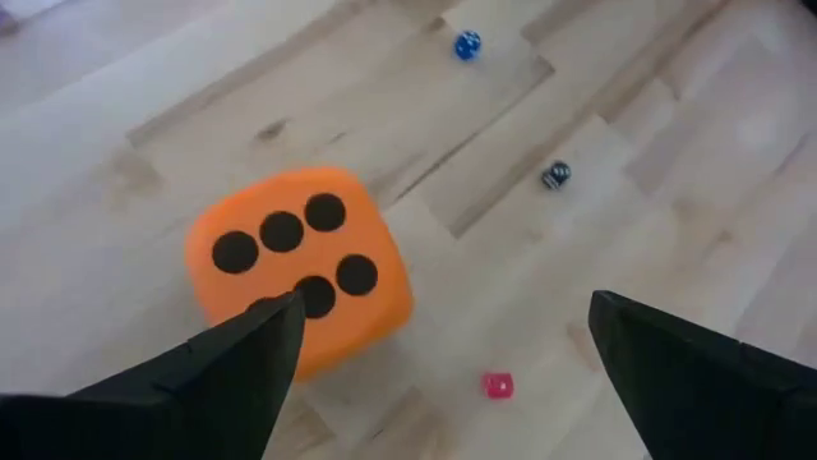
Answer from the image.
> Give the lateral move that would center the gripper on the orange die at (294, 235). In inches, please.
Roughly 2.3 in to the left for the orange die at (294, 235).
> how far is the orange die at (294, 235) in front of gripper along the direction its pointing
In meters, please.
0.058 m from the fingertips.
